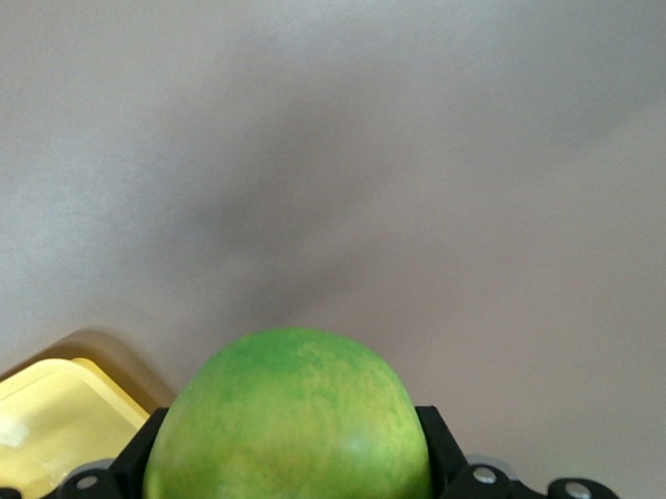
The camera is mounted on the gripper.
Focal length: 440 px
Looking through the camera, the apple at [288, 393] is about 11.0 cm away.
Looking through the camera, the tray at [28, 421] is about 40.1 cm away.
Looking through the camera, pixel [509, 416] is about 41.5 cm away.
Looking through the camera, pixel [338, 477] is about 10.2 cm away.
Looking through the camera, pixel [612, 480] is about 45.3 cm away.
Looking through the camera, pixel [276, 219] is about 33.0 cm away.
